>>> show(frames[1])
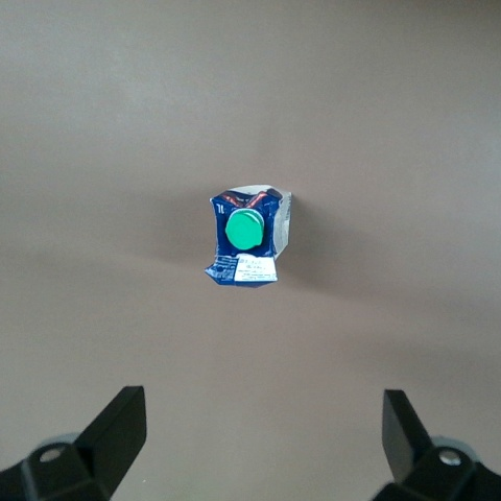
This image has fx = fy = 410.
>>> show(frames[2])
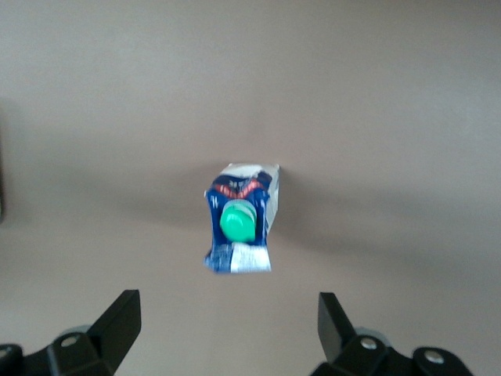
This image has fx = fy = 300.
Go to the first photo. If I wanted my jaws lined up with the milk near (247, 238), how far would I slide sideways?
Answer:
2.7 cm to the left, approximately.
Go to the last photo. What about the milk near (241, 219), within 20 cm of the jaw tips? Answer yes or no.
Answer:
Yes.
